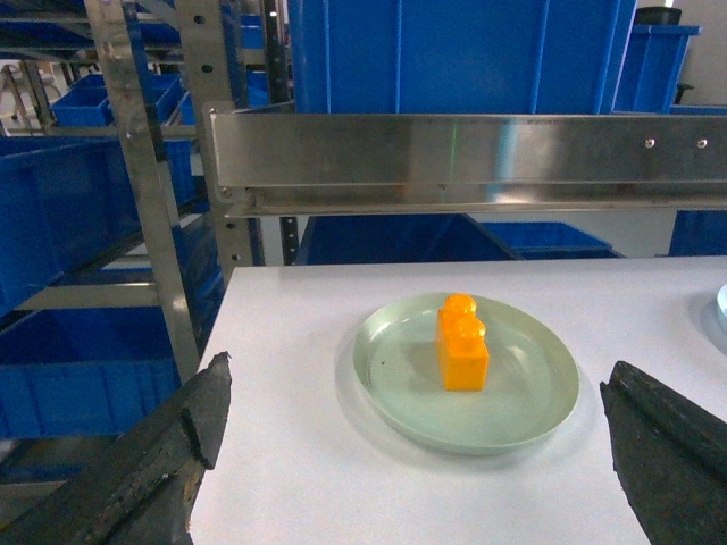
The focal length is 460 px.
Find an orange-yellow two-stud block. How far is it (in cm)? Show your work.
Position in the image: (462, 354)
Opposite edges: (462, 294), (462, 390)
Size in pixels = 390 - 294 = 96 px
True size ≈ 7.5 cm
Depth = focal length · true size / size in pixels = 460 · 7.5 / 96 = 35.9 cm
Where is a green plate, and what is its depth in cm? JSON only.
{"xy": [528, 396], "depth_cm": 35.7}
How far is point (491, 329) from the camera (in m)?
0.428
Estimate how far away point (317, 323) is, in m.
0.442
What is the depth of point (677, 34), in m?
0.903
